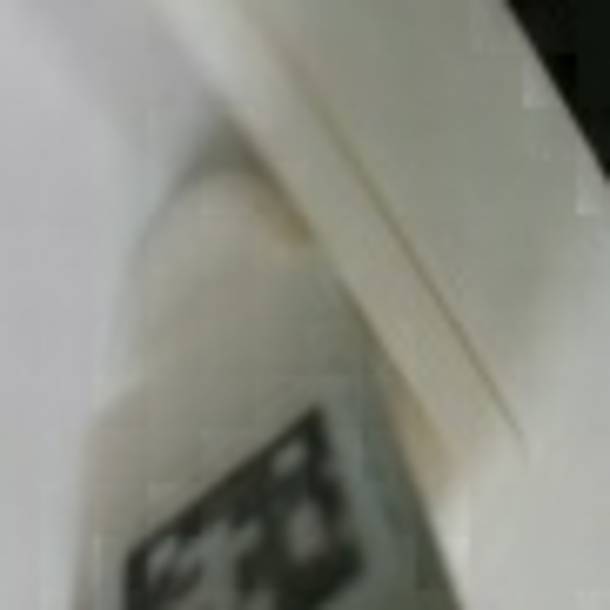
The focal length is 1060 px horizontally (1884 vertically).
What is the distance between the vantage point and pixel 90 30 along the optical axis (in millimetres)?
144

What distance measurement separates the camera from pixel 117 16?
14.4 centimetres

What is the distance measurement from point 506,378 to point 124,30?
58 mm

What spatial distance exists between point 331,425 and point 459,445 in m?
0.05

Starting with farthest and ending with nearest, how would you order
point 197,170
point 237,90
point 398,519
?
point 197,170 > point 237,90 > point 398,519

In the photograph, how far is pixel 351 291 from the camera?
13.0 cm

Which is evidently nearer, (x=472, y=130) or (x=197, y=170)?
(x=472, y=130)

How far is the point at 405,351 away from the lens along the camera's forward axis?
0.13 meters

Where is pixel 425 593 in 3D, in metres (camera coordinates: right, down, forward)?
(0.009, 0.012, 0.077)

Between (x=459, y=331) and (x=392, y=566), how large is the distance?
0.180ft

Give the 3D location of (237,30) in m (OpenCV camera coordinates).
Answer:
(-0.008, -0.018, 0.123)

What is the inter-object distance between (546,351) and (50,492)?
71 mm

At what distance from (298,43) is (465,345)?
3.1cm

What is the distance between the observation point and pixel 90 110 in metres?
0.15

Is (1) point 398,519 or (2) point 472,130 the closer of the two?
(1) point 398,519

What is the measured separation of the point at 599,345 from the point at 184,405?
0.06 meters

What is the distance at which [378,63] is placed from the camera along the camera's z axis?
0.12 metres

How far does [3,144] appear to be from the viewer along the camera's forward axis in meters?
0.14

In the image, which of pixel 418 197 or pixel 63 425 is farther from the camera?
pixel 63 425

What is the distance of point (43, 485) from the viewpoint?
0.506ft

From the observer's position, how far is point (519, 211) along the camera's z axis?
13.1 cm

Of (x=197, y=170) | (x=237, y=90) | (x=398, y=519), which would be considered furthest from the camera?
(x=197, y=170)

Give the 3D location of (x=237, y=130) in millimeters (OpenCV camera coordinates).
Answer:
(-9, -14, 149)
